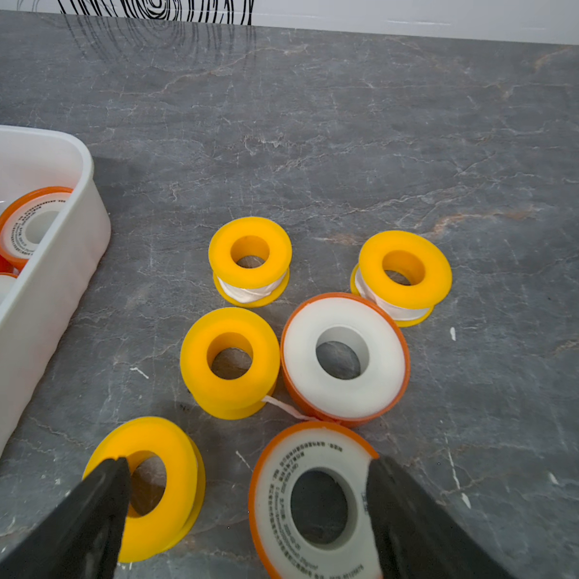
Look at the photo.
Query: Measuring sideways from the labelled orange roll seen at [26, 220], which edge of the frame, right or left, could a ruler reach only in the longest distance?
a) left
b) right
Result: b) right
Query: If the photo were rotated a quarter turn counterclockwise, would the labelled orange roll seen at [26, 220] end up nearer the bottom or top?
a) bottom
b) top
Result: a) bottom
